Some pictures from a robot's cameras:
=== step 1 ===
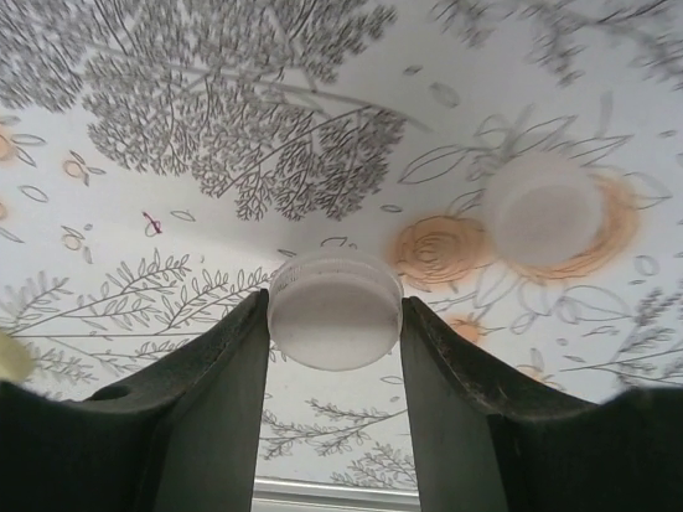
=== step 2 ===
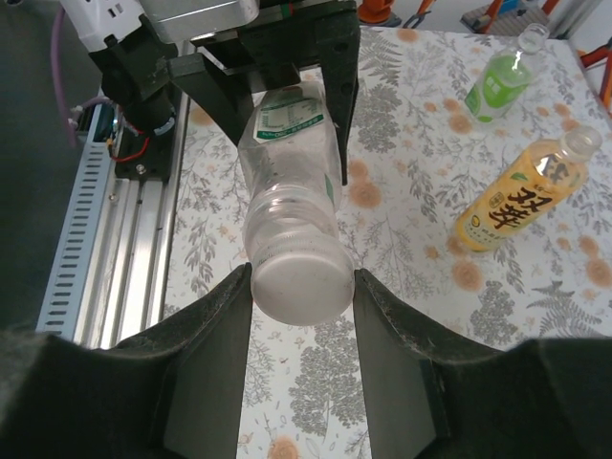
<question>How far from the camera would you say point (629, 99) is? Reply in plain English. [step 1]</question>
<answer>The camera sees point (629, 99) at a depth of 12.8 centimetres.</answer>
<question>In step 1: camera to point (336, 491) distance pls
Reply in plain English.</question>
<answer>The range from the camera to point (336, 491) is 24.2 centimetres.</answer>
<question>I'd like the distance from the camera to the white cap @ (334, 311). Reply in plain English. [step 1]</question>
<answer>The white cap @ (334, 311) is at a depth of 13.6 centimetres.</answer>
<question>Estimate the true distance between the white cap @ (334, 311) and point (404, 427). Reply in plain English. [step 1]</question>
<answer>Measured point to point, the white cap @ (334, 311) and point (404, 427) are 9.7 centimetres apart.</answer>
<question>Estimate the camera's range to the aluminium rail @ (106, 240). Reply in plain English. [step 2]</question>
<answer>The distance between the lens and the aluminium rail @ (106, 240) is 46.2 centimetres.</answer>
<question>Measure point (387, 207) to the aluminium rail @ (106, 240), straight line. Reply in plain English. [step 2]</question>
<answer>Measured point to point, point (387, 207) and the aluminium rail @ (106, 240) are 36.8 centimetres apart.</answer>
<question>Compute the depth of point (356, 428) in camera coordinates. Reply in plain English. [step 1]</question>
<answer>Point (356, 428) has a depth from the camera of 21.2 centimetres.</answer>
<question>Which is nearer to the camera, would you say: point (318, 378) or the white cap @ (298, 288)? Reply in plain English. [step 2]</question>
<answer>Of point (318, 378) and the white cap @ (298, 288), the shallower in depth is the white cap @ (298, 288).</answer>
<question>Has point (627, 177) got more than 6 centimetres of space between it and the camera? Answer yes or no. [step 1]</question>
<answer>yes</answer>
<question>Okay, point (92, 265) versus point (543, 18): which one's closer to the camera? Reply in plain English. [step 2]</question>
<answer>Of the two, point (92, 265) and point (543, 18), the one nearest the camera is point (92, 265).</answer>
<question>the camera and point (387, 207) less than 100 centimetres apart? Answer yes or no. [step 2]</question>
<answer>yes</answer>
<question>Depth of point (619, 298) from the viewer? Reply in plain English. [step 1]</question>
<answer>Seen from the camera, point (619, 298) lies at a depth of 16.5 centimetres.</answer>
